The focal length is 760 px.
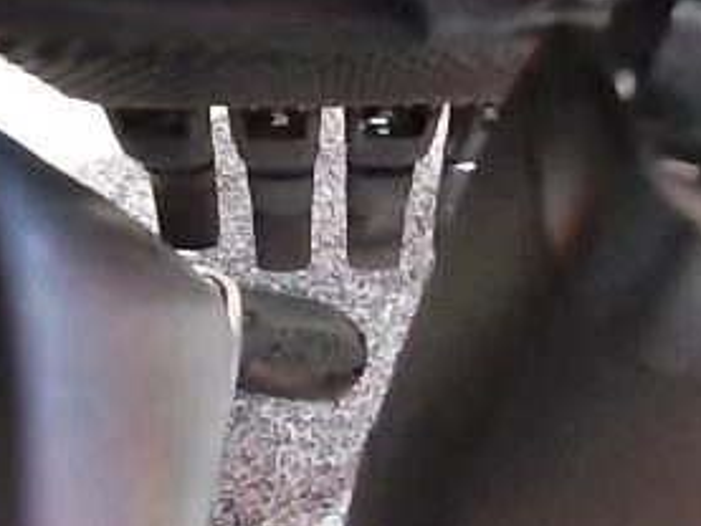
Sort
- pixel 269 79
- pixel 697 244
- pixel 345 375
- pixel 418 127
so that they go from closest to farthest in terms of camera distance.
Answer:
pixel 697 244 < pixel 269 79 < pixel 418 127 < pixel 345 375

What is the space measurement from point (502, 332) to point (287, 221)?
0.11m

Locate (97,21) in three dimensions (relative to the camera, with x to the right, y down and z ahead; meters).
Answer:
(-0.022, -0.021, 0.065)

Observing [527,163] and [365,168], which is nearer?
[527,163]

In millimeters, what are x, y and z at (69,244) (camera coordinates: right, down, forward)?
(-34, -2, 90)

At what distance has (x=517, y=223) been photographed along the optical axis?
64 mm

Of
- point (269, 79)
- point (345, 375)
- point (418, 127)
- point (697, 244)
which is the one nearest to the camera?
point (697, 244)

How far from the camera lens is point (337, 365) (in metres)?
0.53

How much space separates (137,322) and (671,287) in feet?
0.23

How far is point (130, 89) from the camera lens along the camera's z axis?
0.08 meters

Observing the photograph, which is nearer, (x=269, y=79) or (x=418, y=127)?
(x=269, y=79)

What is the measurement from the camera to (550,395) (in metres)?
0.06

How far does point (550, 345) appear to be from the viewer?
0.06 metres

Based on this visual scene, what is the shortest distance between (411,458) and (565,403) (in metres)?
0.02

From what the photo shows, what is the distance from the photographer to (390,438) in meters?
0.09

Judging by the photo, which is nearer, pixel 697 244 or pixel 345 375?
pixel 697 244

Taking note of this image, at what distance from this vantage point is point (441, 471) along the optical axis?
76 millimetres

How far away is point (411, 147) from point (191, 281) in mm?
44

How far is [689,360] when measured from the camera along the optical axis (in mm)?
56

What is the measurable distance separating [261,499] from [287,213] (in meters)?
0.41

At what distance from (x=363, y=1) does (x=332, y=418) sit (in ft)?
1.65

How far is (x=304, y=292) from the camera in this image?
552 mm

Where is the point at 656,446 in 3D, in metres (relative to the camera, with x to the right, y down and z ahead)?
(0.024, 0.015, 0.062)
